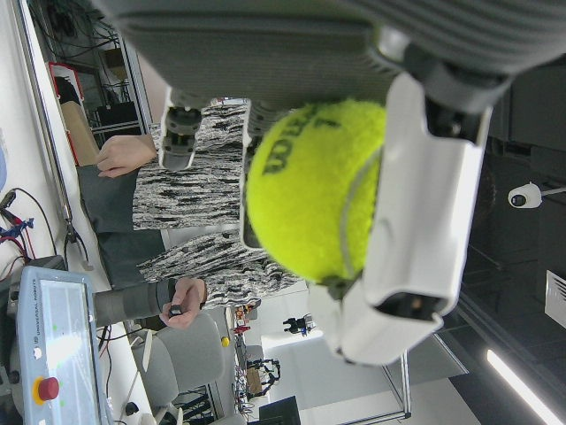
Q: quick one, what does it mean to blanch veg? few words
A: Boil briefly, then chill in ice water
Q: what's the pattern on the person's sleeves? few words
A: Black and white streaks
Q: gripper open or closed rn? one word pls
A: Closed
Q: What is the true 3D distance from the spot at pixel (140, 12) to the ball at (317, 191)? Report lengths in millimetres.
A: From the spot at pixel (140, 12) to the ball at (317, 191) it is 55 mm.
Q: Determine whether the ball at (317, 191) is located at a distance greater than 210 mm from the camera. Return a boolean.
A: False
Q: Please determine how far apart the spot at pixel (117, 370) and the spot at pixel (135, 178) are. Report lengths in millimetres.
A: Measured point to point, the spot at pixel (117, 370) and the spot at pixel (135, 178) are 499 mm apart.
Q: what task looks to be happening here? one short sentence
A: A robotic hand is being tested holding an object while a person sits nearby.
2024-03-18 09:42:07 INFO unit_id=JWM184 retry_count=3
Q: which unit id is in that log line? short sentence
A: The unit id is JWM184.
